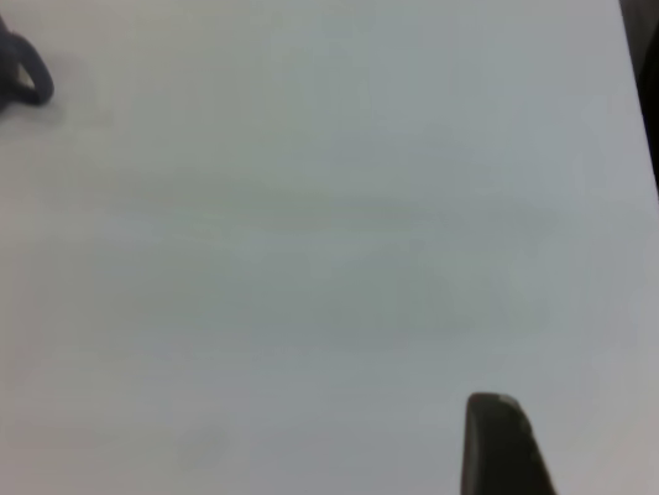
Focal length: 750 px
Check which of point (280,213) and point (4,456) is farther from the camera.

point (280,213)

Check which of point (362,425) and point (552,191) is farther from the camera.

point (552,191)

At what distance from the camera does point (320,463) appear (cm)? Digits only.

46.6

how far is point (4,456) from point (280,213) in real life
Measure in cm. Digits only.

23.7

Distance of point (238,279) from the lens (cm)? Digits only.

51.9

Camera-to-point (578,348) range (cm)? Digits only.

51.9

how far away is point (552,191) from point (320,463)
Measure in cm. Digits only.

27.3

